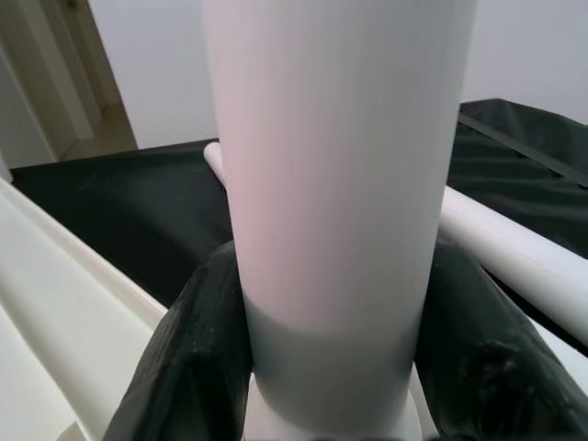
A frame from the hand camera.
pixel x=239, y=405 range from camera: 62 millimetres
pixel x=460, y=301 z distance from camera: 61 millimetres
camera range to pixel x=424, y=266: 61 millimetres
